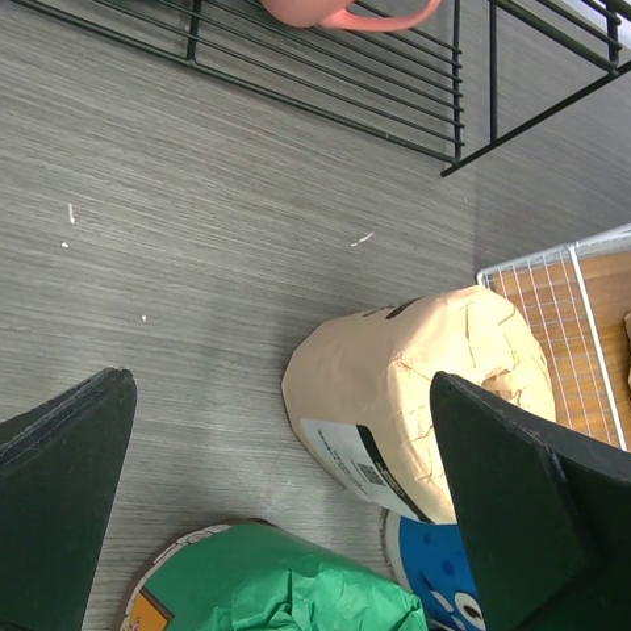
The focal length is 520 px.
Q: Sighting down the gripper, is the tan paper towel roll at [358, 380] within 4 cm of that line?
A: No
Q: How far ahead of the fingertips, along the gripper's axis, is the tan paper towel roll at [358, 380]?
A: Approximately 5.0 cm
